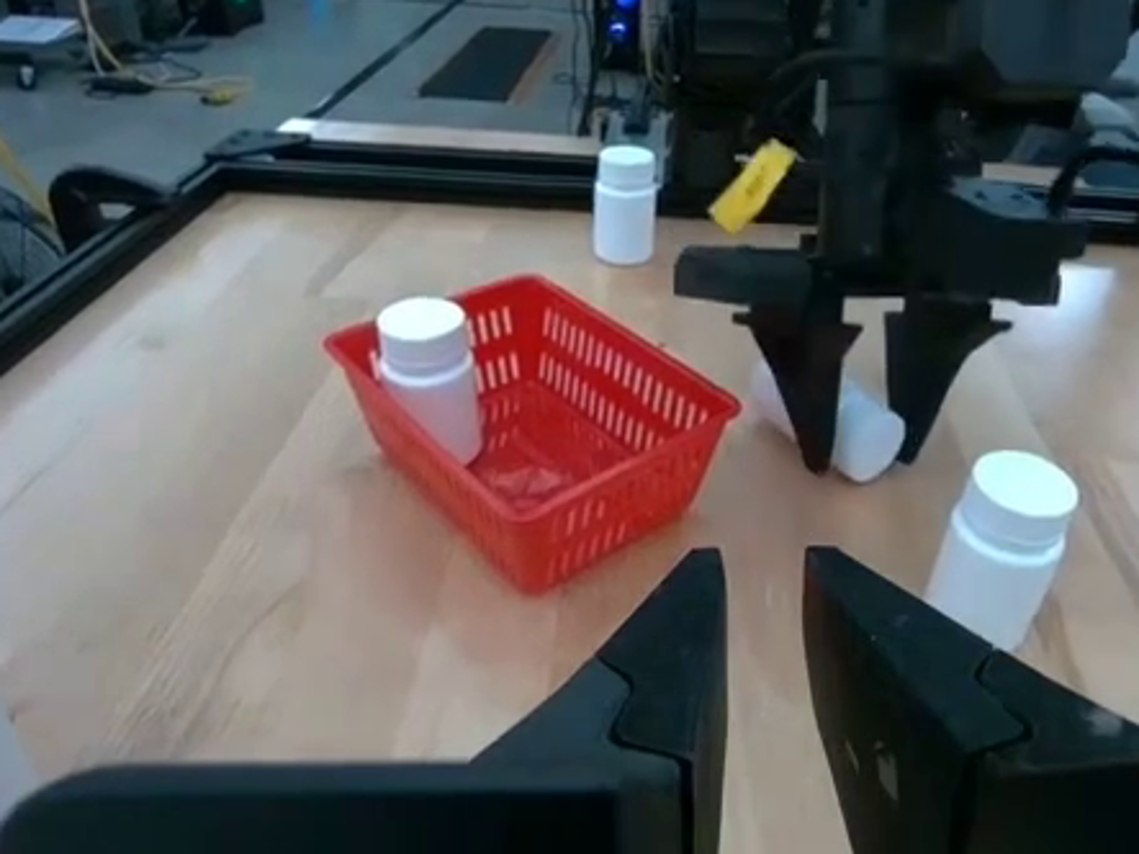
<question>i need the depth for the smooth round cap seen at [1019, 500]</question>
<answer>28.0 cm.</answer>
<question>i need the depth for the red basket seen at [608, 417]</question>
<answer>40.2 cm.</answer>
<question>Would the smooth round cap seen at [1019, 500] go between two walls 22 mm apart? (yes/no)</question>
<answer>No.</answer>
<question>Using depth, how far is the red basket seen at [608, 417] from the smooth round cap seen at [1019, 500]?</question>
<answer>19.5 cm.</answer>
